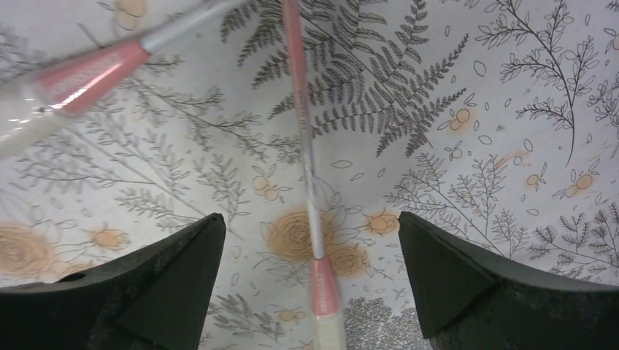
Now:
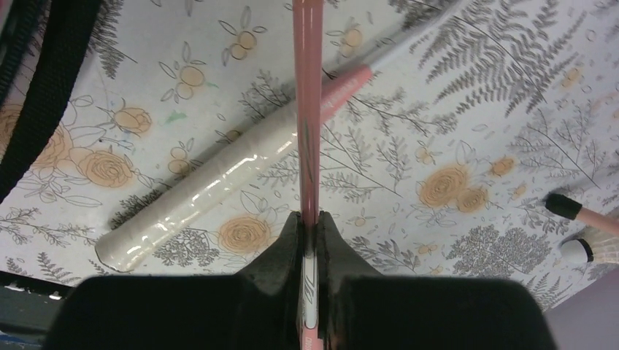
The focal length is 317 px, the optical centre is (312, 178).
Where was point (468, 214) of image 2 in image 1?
[343, 278]
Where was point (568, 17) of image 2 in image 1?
[445, 37]
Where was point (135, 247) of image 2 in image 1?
out of view
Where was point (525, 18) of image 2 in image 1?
[385, 26]
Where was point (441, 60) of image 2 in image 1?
[269, 60]
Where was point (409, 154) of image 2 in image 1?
[244, 183]
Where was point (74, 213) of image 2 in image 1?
out of view
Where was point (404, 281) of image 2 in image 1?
on the gripper
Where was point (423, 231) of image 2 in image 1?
[282, 291]
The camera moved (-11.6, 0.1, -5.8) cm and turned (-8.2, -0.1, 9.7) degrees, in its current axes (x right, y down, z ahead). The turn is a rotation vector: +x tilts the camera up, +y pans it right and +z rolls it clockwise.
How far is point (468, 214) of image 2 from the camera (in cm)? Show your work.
Match in image 1: (343, 278)
Lens distortion: small
Corrected for the turn = (343, 278) rotated by (8.2, 0.1, -9.7) degrees = (355, 224)
Shift in x = 355 - 468 = -113 px
Pixels from centre = 355 - 312 = 43 px
Depth = (focal length * move right - pixels from centre * move ahead) / shift = (317 * (-11.6) - 43 * (-5.8)) / (-113) = (-3677.2 - (-249.4)) / (-113) = -3427.8 / (-113) = 30.3 cm
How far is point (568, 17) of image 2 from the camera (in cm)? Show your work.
Match in image 1: (445, 37)
Lens distortion: small
Corrected for the turn = (445, 37) rotated by (8.2, 0.1, -9.7) degrees = (425, -45)
Shift in x = 425 - 568 = -143 px
Pixels from centre = 425 - 312 = 113 px
Depth = (focal length * move right - pixels from centre * move ahead) / shift = (317 * (-11.6) - 113 * (-5.8)) / (-143) = (-3677.2 - (-655.4)) / (-143) = -3021.8 / (-143) = 21.1 cm
